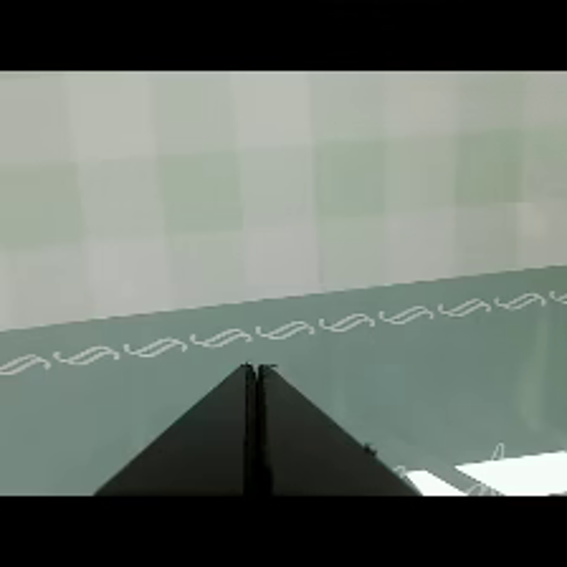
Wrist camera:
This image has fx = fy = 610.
Query: What's the range from the camera to point x=97, y=251? Roughly is fine.
Result: Somewhere near 30 centimetres.
Query: At what distance from the camera does point x=535, y=320 appear? Roughly is fine.
Result: I'd say 35 centimetres.
Query: Need depth of point x=294, y=155 from the camera. Roughly is fine.
Result: Around 31 centimetres.
Query: How far does point x=54, y=256 lie from the point of view of this shot? Roughly is fine.
Result: Around 30 centimetres.
Query: Distance from point x=375, y=125 to point x=294, y=155? Roughly is fine.
Result: My estimate is 4 centimetres.
